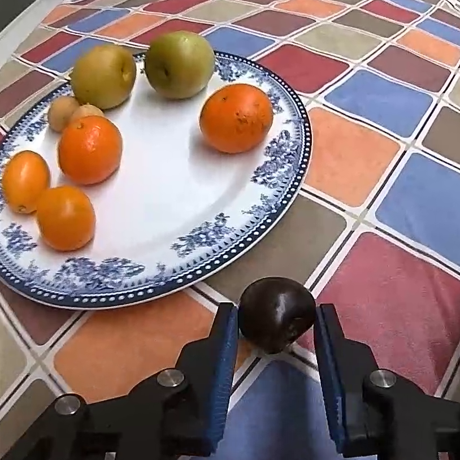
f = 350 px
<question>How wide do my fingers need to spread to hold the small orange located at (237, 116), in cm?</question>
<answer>About 4.1 cm across.</answer>
